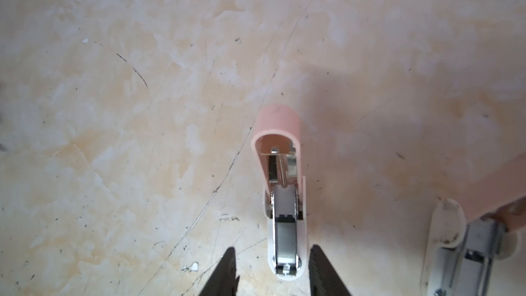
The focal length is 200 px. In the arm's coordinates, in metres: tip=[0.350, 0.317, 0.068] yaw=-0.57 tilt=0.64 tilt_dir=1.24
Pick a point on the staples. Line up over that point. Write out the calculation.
Staples: pixel (285, 240)
Spot straight below the gripper: (278, 239)
Gap right in the image ≈ 0.006 m
Gap up in the image ≈ -0.001 m
Image right, in the arm's axes = (cos(yaw), sin(yaw)) = (cos(-0.57), sin(-0.57)) = (0.842, -0.540)
Image up, in the arm's axes = (-sin(yaw), cos(yaw)) = (0.540, 0.842)
Move = gap right * image right + gap up * image up = 0.006 * (0.842, -0.540) + (-0.001) * (0.540, 0.842) = (0.005, -0.004) m
New position = tip + move = (0.350, 0.317) + (0.005, -0.004) = (0.355, 0.313) m
Distance to move = sqrt(0.005^2 + (-0.004)^2) = 0.006 m
Already lined up (within 0.02 m)? 0.006 < 0.02, so yes
